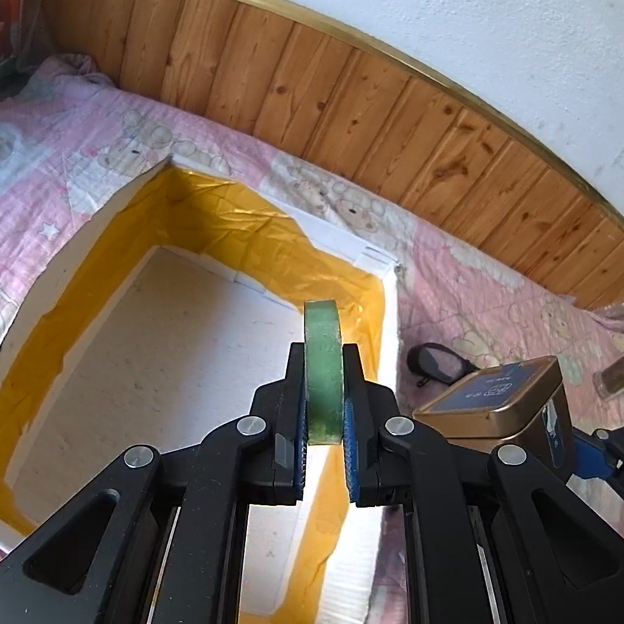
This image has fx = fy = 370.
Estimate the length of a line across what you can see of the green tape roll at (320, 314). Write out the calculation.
Real size ≈ 1.0 cm
Edges: (304, 372), (342, 371)
Apparent size = √((342 - 304)² + (372 - 371)²) = 38 px
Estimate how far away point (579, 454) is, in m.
0.109
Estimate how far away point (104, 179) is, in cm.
38.9
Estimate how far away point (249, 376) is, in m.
0.313
